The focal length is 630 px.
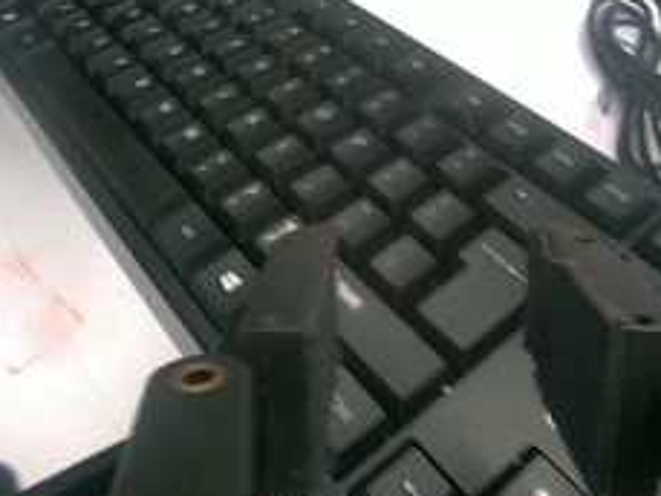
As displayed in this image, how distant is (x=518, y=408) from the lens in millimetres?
141

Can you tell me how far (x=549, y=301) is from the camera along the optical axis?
0.088 metres

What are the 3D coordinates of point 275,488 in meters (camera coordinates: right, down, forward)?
(-0.007, 0.030, 0.080)

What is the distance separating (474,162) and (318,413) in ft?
0.395

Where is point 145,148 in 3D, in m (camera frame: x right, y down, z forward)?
(-0.060, -0.033, 0.210)

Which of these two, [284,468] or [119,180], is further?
[119,180]

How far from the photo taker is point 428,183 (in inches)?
7.15

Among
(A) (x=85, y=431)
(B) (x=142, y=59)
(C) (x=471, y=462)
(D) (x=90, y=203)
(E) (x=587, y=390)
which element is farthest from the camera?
(B) (x=142, y=59)

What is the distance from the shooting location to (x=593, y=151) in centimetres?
18.5

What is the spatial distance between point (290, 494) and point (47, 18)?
0.258 metres

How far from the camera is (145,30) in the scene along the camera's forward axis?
0.832ft

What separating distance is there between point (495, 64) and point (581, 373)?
0.197 metres

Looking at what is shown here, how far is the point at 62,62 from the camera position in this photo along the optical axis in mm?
251

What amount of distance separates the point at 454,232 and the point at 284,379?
102mm

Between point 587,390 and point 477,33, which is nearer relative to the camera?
point 587,390

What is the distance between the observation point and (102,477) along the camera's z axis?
0.224 ft

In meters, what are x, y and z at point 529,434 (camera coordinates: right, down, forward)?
(0.045, 0.042, 0.137)

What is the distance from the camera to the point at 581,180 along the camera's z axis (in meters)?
0.176

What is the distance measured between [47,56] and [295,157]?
127 millimetres

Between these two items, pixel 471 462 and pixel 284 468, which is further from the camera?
pixel 471 462

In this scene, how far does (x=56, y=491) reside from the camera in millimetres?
65

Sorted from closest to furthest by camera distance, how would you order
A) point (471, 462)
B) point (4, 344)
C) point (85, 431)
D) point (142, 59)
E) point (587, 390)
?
point (587, 390), point (471, 462), point (85, 431), point (4, 344), point (142, 59)
